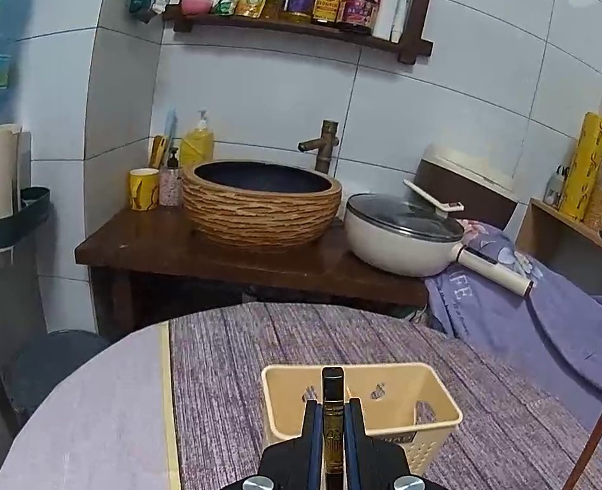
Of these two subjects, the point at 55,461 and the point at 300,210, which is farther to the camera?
the point at 300,210

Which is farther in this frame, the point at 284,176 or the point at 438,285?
the point at 284,176

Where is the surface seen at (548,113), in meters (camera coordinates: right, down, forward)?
(0.825, -0.490, 1.097)

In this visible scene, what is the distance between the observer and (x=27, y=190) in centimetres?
72.0

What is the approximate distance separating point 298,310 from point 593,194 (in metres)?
1.03

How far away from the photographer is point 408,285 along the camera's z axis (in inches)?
32.53

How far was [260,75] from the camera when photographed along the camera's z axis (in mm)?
1084

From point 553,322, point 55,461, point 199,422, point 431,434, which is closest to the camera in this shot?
point 431,434

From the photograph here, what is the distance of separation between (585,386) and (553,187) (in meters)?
0.78

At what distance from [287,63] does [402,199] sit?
1.729 ft

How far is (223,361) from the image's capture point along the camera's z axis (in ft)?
1.62

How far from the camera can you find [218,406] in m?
0.42

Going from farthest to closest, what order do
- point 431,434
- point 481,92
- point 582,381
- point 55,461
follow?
point 481,92 → point 582,381 → point 55,461 → point 431,434

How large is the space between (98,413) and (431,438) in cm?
35.7

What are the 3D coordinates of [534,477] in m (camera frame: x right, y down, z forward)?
(0.286, 0.276, 0.352)

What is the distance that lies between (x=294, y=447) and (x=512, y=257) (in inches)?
33.69

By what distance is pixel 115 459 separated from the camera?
0.32 meters

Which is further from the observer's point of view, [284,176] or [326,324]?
[284,176]

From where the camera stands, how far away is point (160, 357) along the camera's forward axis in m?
0.48

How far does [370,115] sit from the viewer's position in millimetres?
1127

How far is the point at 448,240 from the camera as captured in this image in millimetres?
795

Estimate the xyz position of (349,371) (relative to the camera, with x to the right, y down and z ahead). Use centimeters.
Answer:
(3.8, 10.0, 29.6)

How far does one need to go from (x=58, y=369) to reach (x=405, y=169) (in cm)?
111.7
